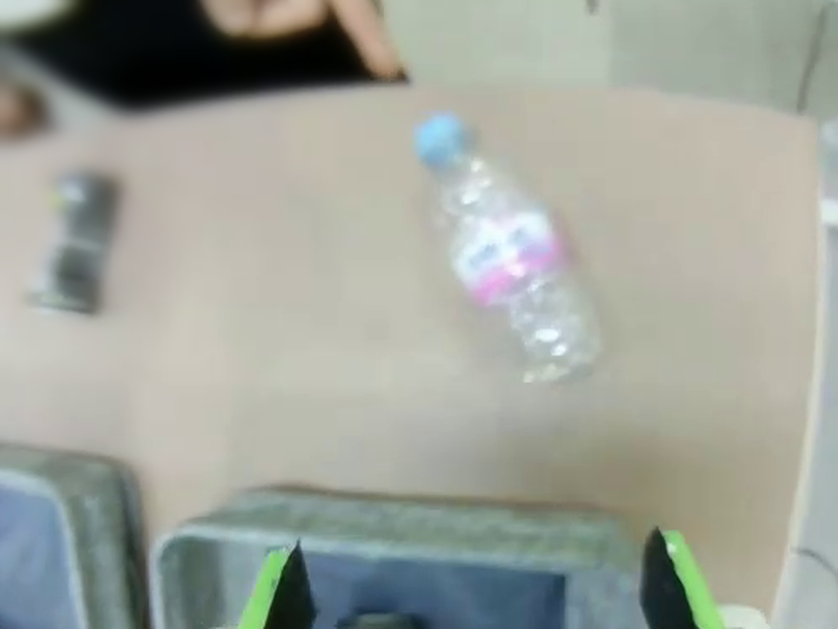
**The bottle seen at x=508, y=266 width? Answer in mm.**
66 mm

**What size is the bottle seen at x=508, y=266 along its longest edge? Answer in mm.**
176 mm

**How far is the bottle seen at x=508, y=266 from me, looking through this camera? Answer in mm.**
329 mm

